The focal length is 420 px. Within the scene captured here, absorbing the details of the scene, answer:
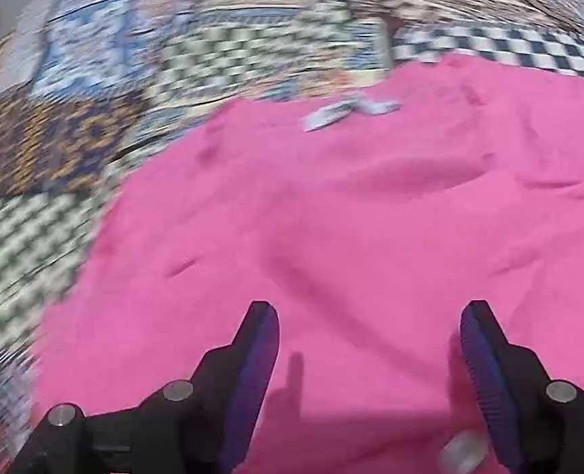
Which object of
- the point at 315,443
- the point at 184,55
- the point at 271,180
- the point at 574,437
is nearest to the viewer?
the point at 574,437

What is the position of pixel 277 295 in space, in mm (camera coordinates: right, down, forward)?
(-7, 25, 179)

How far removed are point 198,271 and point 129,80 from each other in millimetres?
316

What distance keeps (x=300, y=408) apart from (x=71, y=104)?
0.41 meters

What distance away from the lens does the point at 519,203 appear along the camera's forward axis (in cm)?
16.3

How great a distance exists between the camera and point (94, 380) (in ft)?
0.61

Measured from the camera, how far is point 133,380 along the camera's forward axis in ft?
0.60

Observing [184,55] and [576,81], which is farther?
[184,55]

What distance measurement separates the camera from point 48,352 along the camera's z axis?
20.1cm

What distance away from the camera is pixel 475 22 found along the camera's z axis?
0.26 m

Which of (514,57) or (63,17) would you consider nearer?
(514,57)

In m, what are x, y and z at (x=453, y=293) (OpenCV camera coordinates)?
(0.064, 0.023, 0.157)

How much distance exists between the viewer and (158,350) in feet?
0.61

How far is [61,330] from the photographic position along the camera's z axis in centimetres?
21.1

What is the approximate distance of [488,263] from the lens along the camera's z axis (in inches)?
6.23

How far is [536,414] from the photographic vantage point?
0.07 metres

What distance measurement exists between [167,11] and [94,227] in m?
0.29

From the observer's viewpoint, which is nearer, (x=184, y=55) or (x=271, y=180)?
(x=271, y=180)

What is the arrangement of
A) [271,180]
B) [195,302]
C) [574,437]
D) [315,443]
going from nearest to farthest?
[574,437]
[315,443]
[195,302]
[271,180]

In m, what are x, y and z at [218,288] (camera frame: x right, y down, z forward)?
(-0.034, 0.024, 0.189)

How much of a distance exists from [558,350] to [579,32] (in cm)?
28.1

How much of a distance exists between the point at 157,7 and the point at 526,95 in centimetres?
41.0

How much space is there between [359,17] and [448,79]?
0.370 ft
